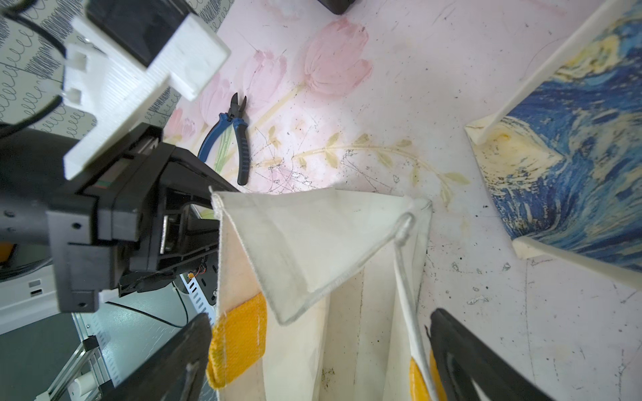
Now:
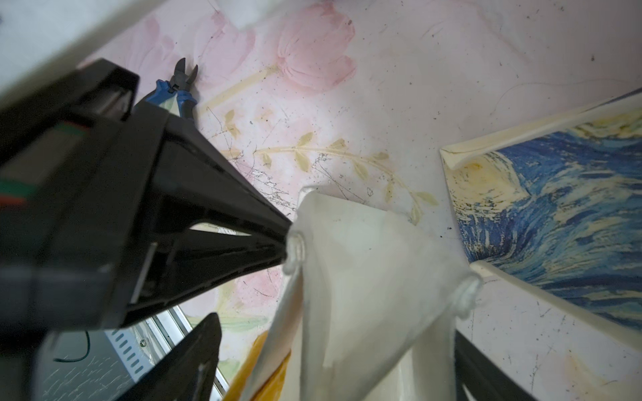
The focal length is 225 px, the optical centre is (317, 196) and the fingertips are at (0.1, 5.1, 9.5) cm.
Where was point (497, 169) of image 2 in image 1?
[520, 135]
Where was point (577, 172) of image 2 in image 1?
[588, 119]
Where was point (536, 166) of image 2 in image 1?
[550, 122]
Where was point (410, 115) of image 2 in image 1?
[430, 99]
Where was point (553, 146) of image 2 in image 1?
[552, 97]
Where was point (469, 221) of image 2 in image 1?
[504, 195]
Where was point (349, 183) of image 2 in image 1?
[375, 173]
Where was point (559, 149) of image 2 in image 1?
[558, 99]
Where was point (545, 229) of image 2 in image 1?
[586, 190]
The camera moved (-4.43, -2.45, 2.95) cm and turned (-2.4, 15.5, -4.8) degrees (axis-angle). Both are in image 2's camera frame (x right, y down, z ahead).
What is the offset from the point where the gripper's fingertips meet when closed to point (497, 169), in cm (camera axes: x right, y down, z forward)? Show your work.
Match in image 1: (520, 135)
Lens distortion: small
Corrected for the turn = (520, 135) rotated by (2.4, -15.5, 4.8) degrees = (435, 148)
Disparity in x = 435 - 497 = -62 px
Pixels from centre = 435 - 317 = 118 px
Depth = (focal length · move right - pixels from centre · move ahead) / disparity = (225 · (-4.43) - 118 · 2.95) / (-62) = (-996.75 - 348.1) / (-62) = -1344.85 / (-62) = 21.7 cm
Right of the camera ≈ 17.3 cm
Down from the camera ≈ -2.4 cm
From the fingertips = (right, down, depth) - fingertips = (17.3, -2.4, 21.7) - (0.1, 5.1, 9.5) = (17.2, -7.5, 12.2) cm
If I closed now, would that point be between the fingertips? no
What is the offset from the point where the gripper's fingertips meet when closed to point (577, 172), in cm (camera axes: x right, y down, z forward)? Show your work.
Match in image 1: (588, 119)
Lens distortion: small
Corrected for the turn = (588, 119) rotated by (2.4, -15.5, 4.8) degrees = (480, 143)
Disparity in x = 480 - 577 = -97 px
Pixels from centre = 480 - 317 = 163 px
Depth = (focal length · move right - pixels from centre · move ahead) / disparity = (225 · (-4.43) - 163 · 2.95) / (-97) = (-996.75 - 480.85) / (-97) = -1477.6 / (-97) = 15.2 cm
Right of the camera = (x - centre x) · depth / focal length = (577 - 317) · 15.2 / 225 = 17.6 cm
Down from the camera = (y - centre y) · depth / focal length = (172 - 196) · 15.2 / 225 = -1.6 cm
From the fingertips = (right, down, depth) - fingertips = (17.6, -1.6, 15.2) - (0.1, 5.1, 9.5) = (17.5, -6.7, 5.7) cm
If I closed now, would that point be between the fingertips? no
